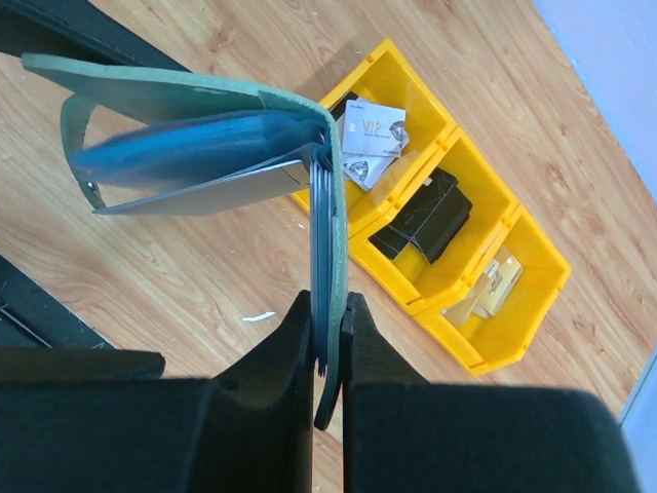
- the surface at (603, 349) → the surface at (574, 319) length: 0.08m.
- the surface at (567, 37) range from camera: 0.63m.
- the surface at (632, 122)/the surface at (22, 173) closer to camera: The surface at (22, 173).
